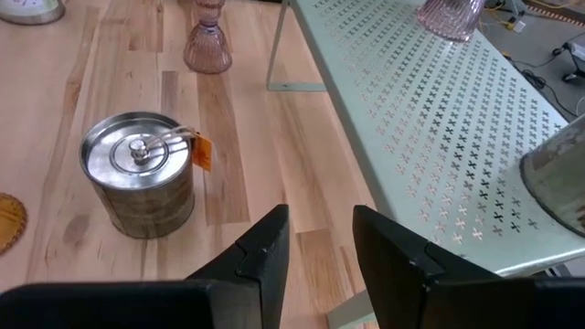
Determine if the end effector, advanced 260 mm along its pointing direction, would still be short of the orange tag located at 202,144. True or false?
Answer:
false
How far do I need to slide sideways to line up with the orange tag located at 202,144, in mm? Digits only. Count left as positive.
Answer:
94
